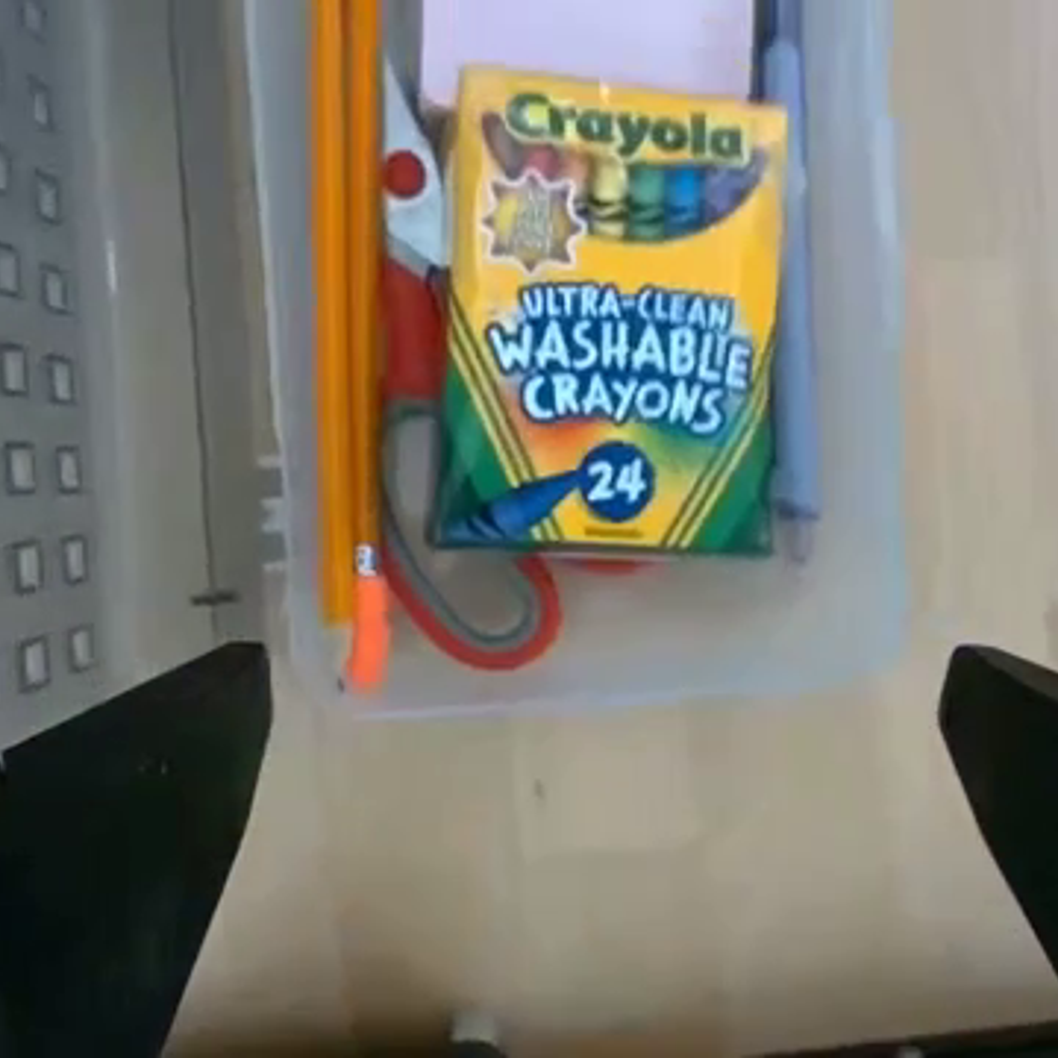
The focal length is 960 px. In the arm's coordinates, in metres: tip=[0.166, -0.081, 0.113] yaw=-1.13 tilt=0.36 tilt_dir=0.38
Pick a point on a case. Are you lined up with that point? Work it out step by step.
Case: pixel (565, 662)
Spot straight below the gripper: (545, 622)
Offset right in the picture ≈ 0.005 m
Offset up in the picture ≈ -0.010 m
Picture right, in the arm's axes = (cos(yaw), sin(yaw)) = (cos(-1.13), sin(-1.13)) = (0.427, -0.904)
Picture up, in the arm's axes = (-sin(yaw), cos(yaw)) = (0.904, 0.427)
Move = offset right × picture right + offset up × picture up = 0.005 × (0.427, -0.904) + (-0.010) × (0.904, 0.427) = (-0.007, -0.009) m
Target = tip + move = (0.166, -0.081) + (-0.007, -0.009) = (0.159, -0.090) m
Length of the move = √((-0.007)² + (-0.009)²) = 0.011 m
Lined up (within 0.02 m)? 0.011 < 0.02, so yes
